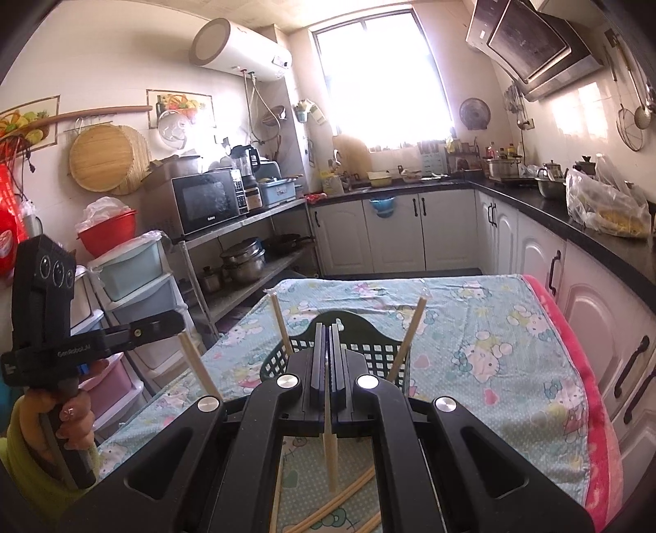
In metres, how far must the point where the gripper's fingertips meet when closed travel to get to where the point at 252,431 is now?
0.077

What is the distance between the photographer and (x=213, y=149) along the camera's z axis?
4.895ft

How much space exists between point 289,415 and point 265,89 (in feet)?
8.183

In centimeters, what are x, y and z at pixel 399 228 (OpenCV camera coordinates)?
(52.5, -29.5, 173.9)

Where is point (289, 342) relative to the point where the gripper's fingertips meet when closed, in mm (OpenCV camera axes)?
(-53, 66, 210)

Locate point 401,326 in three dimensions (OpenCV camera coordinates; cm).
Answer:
(15.6, 11.8, 49.8)

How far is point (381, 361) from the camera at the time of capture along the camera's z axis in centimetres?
29.8

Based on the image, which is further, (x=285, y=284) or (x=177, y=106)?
(x=177, y=106)

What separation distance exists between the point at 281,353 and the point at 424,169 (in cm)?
209.7

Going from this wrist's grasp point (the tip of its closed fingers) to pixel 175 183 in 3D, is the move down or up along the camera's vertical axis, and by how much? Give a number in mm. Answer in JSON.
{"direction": "up", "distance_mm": 404}

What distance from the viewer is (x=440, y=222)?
160.4 cm

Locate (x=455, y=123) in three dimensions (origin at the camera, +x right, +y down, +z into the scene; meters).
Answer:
(1.122, -1.265, 1.702)

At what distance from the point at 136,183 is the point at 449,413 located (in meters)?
1.438

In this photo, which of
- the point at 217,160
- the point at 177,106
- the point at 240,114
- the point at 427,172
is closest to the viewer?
the point at 177,106

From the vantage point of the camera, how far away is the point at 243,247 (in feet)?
4.350

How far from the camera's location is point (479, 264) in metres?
1.570

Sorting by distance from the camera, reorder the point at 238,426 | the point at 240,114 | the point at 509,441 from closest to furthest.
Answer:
1. the point at 238,426
2. the point at 509,441
3. the point at 240,114

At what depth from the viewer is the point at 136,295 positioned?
729 mm

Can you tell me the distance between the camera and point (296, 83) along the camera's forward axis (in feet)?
6.400

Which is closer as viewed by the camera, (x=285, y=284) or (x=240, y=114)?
(x=285, y=284)

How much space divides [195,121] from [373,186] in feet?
4.862

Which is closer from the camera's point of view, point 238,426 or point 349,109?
point 238,426

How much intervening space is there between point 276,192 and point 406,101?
1.499m

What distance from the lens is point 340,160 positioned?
198.0cm

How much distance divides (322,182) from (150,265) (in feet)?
5.863

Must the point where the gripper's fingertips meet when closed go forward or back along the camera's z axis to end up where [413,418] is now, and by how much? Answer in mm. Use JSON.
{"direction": "back", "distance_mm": 62}

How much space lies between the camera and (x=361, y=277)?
202.3 centimetres
